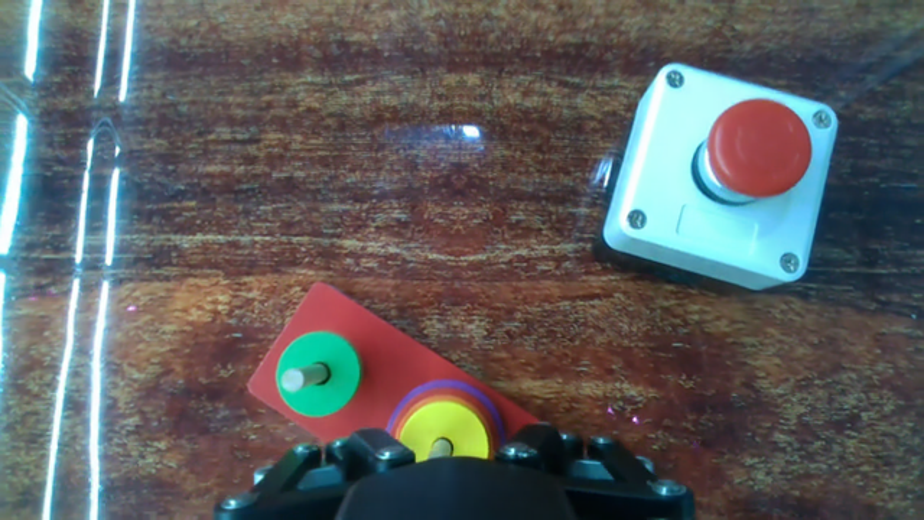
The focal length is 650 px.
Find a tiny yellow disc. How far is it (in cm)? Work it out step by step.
Pixel: (443, 419)
Edge pixels: (400, 432), (485, 428)
Size in pixels = √((485 - 400)² + (432 - 428)²) = 85 px
Actual size ≈ 3.4 cm
Distance from the camera = focal length · actual size / size in pixels = 650 · 3.4 / 85 = 26.0 cm
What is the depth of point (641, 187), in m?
0.244
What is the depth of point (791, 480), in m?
0.292
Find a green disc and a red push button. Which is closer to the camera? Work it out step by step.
Green disc: at (319, 347), depth ≈ 26.3 cm
Red push button: at (758, 143), depth ≈ 21.7 cm
Depths: 21.7 < 26.3
Closer: red push button
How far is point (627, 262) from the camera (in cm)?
30.8
